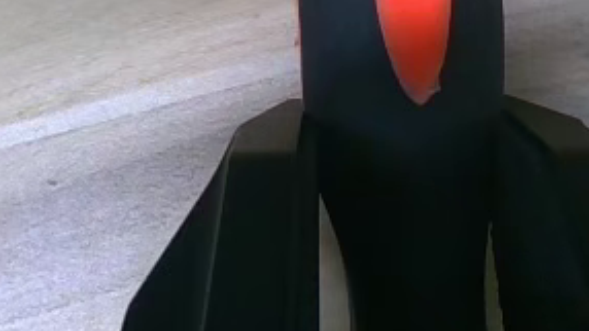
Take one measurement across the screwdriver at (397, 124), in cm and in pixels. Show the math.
Actual span: about 2.0 cm
Opposite edges: (317, 129), (496, 119)
Span in pixels = sqrt((496 - 317)^2 + (129 - 119)^2) = 179 px
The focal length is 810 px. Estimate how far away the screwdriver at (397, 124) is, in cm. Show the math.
Distance = focal length * actual span / span in pixels = 810 * 2.0 / 179 = 9.1 cm
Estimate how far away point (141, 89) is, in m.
0.122
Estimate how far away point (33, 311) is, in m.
0.119
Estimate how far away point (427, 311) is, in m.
0.088
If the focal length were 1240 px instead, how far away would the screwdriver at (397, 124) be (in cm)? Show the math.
Distance = focal length * actual span / span in pixels = 1240 * 2.0 / 179 = 13.9 cm
